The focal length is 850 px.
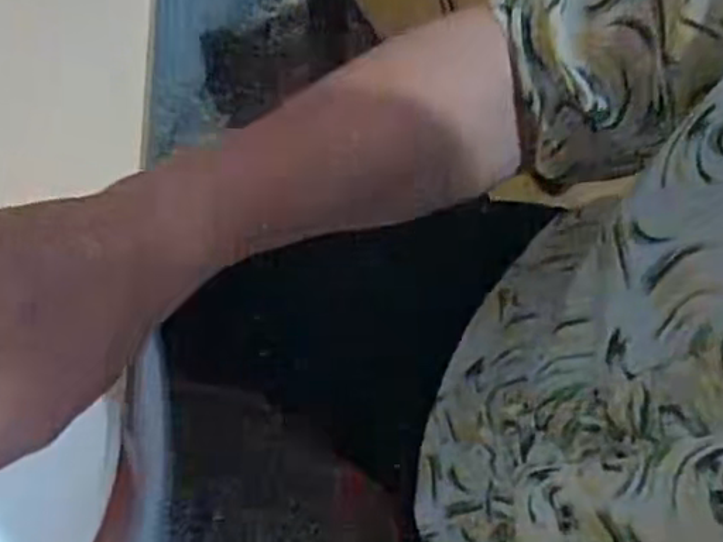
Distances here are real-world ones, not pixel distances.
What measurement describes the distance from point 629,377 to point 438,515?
0.562ft

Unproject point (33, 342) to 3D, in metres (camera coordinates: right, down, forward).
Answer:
(-0.089, 0.019, 0.235)

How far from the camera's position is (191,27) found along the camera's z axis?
1.321 m

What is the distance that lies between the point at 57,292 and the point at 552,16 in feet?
0.739

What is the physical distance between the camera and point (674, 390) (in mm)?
302

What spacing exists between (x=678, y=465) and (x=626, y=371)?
1.69 inches

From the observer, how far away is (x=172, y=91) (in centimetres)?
129.1

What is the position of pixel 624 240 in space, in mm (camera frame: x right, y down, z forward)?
(103, -12, 332)

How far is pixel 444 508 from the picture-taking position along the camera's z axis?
0.454m

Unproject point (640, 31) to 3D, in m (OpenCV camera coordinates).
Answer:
(0.108, -0.092, 0.328)

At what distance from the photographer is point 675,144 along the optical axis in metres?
0.309

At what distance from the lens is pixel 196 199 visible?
0.901 feet

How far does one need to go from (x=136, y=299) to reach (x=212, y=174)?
5.4 centimetres

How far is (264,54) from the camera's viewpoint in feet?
4.211

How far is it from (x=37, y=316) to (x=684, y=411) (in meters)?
0.213

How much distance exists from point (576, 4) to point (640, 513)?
199 millimetres

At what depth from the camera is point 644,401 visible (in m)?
0.312

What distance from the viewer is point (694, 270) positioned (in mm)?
302
